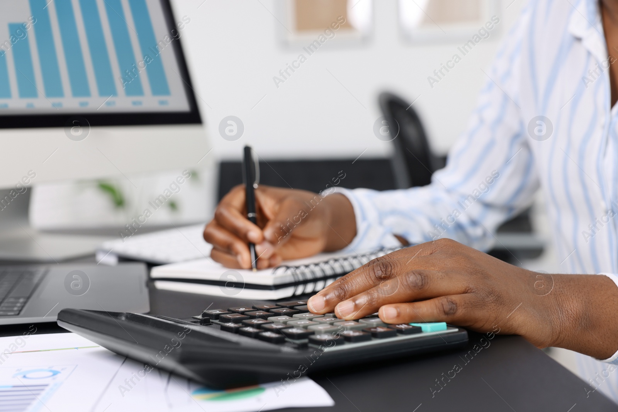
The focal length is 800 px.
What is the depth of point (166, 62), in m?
0.81
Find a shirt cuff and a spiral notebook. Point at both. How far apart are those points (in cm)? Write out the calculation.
Shirt cuff: at (367, 225), depth ≈ 74.4 cm
Spiral notebook: at (259, 279), depth ≈ 56.9 cm
Gap in the image plane ≈ 9.5 cm
Depth gap = 74.4 - 56.9 = 17.5 cm
Total distance = √(gap in the image plane² + depth gap²) = √(9.5² + 17.5²) = 19.9 cm
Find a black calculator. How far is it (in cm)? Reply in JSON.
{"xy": [255, 340], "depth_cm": 41.2}
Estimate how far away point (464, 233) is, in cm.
84.3
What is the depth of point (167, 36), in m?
0.82
